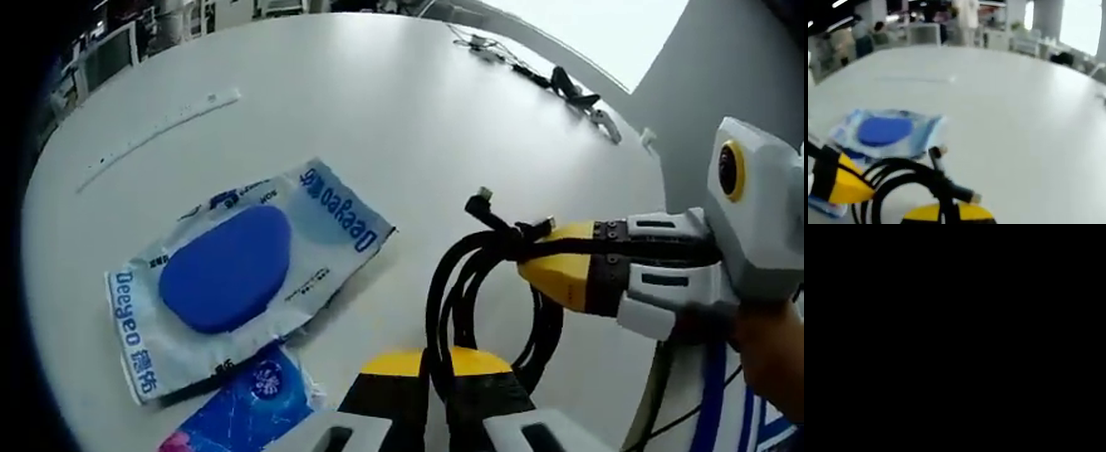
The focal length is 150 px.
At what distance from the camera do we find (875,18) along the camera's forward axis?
3.87m

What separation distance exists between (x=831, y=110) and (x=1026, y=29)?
3.19 meters

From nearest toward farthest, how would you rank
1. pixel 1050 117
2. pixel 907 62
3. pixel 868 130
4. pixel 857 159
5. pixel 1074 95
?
pixel 857 159, pixel 868 130, pixel 1050 117, pixel 1074 95, pixel 907 62

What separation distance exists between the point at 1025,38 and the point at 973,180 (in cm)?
313.9

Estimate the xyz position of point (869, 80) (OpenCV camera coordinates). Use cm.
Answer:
(-31.3, -12.7, 48.6)

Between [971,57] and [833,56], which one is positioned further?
[833,56]

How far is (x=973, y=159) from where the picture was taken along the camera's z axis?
8.34 inches

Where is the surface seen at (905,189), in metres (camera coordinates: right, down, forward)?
(-0.064, 0.096, 0.165)

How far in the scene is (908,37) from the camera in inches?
68.67

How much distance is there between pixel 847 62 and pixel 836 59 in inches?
17.90

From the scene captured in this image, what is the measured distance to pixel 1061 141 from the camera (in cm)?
24.6

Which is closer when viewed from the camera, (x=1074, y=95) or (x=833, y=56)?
(x=1074, y=95)

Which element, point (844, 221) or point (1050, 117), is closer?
point (844, 221)

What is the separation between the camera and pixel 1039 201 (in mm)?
152

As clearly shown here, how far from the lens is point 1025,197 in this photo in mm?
158

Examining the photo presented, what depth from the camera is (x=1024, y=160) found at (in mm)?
210

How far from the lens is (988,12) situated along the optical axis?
4.54m

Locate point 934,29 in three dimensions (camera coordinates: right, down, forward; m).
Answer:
(-0.264, -1.055, 1.733)

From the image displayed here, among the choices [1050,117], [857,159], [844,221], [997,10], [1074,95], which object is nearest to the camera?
[844,221]

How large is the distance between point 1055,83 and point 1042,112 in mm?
296

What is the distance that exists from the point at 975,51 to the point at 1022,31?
241.2cm

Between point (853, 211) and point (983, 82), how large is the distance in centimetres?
42.7

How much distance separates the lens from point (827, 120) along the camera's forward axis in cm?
28.7
